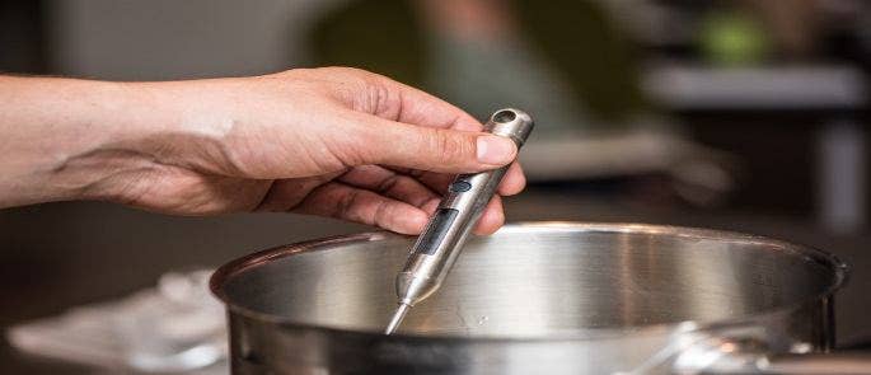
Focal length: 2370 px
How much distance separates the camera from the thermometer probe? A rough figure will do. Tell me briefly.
I'd estimate 37 inches.
